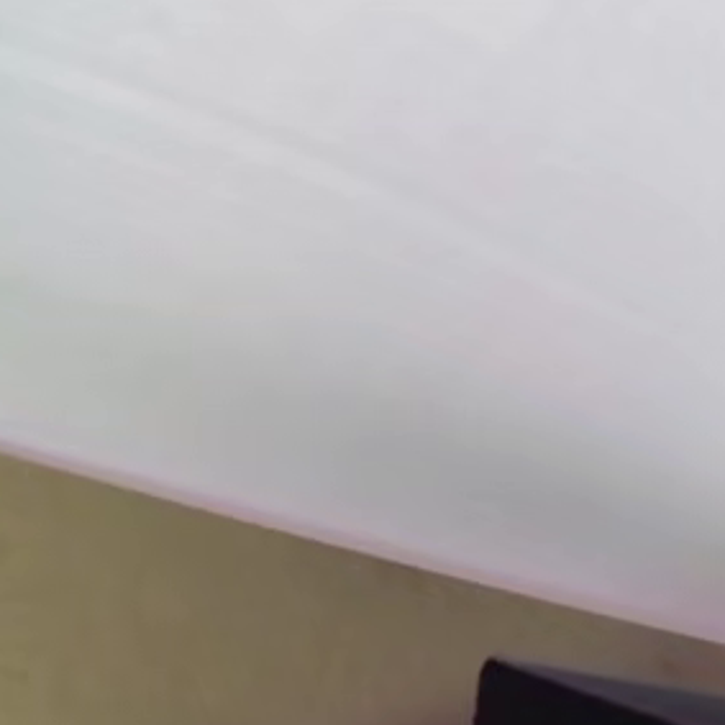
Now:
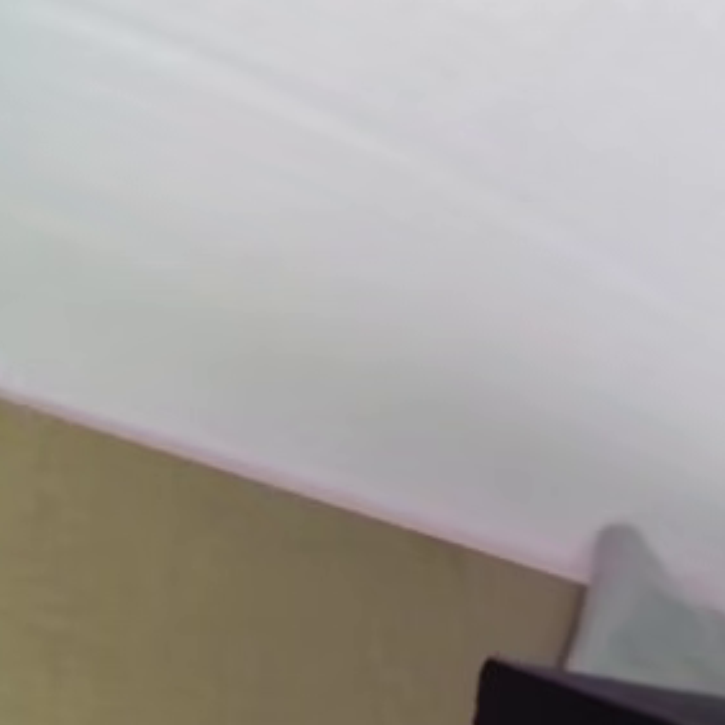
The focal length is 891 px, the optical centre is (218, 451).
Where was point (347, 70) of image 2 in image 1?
[284, 103]
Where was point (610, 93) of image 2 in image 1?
[552, 116]
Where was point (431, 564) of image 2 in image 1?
[391, 589]
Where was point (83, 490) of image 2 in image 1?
[38, 527]
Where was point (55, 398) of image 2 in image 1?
[9, 435]
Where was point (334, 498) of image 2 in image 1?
[292, 525]
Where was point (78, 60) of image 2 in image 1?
[15, 102]
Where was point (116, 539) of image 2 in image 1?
[72, 575]
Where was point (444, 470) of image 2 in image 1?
[401, 494]
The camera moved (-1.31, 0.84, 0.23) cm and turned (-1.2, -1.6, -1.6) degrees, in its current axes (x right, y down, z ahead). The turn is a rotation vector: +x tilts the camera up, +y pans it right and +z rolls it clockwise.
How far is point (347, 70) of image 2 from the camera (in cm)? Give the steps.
Same point in image 1: (284, 103)
Lens distortion: too large to triangulate
Estimated depth ≈ 37.5 cm
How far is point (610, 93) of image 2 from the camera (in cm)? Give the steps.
Same point in image 1: (552, 116)
Lens distortion: too large to triangulate
Estimated depth ≈ 37.4 cm
